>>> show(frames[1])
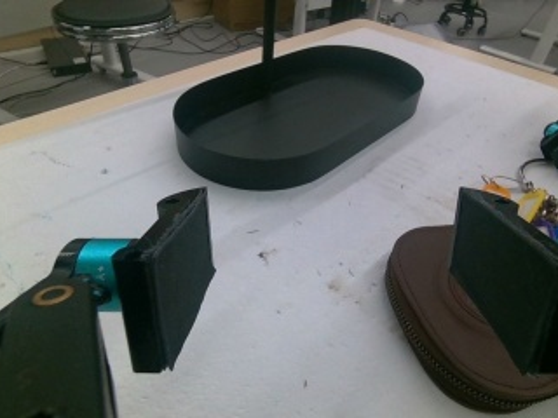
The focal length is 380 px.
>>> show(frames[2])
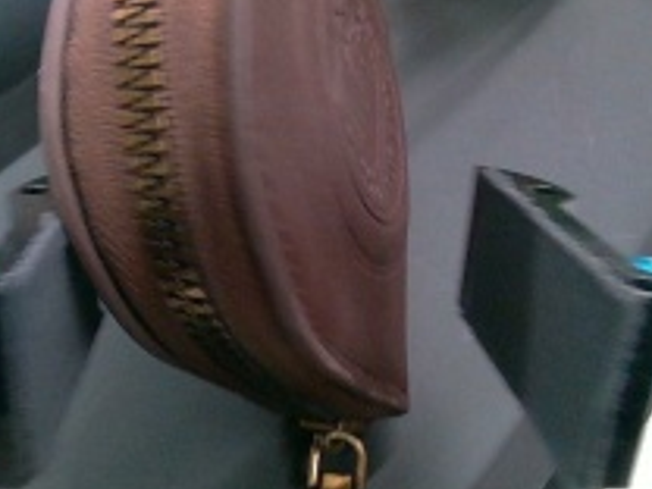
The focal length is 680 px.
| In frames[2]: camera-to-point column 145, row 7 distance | 6.3 cm |
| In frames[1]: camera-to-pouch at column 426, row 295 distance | 19.8 cm |
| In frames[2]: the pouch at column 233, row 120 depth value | 6.9 cm |
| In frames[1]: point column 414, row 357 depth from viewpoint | 20.1 cm |
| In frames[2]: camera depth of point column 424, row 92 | 18.0 cm |
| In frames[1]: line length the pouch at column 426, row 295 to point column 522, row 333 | 12.5 cm |
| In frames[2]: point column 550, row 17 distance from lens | 19.8 cm |
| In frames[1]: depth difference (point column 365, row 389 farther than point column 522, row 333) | 11.0 cm |
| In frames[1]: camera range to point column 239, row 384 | 18.9 cm |
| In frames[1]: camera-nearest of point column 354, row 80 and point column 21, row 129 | Point column 21, row 129 |
